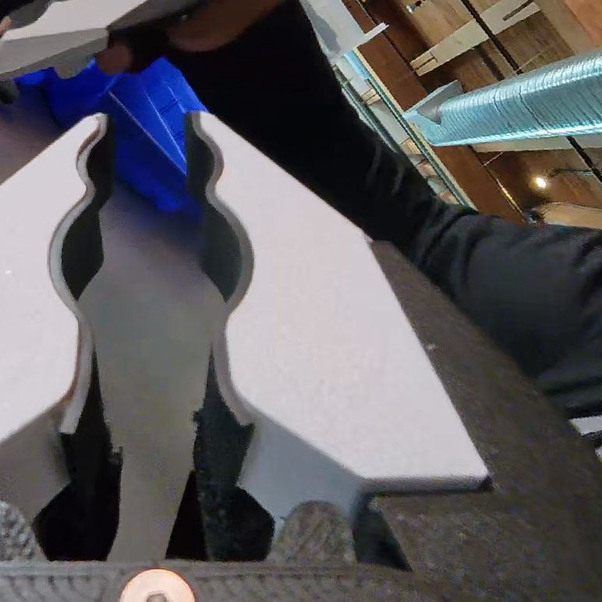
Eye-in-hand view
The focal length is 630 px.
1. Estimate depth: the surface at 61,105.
It's about 459 mm away.
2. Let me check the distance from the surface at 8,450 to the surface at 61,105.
My estimate is 462 mm.
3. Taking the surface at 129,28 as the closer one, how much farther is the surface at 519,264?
My estimate is 225 mm.
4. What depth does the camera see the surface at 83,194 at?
Depth: 98 mm.
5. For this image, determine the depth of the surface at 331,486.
I'd say 71 mm.
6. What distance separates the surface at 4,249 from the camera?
86 mm from the camera.
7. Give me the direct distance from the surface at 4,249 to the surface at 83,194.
Roughly 18 mm in a straight line.
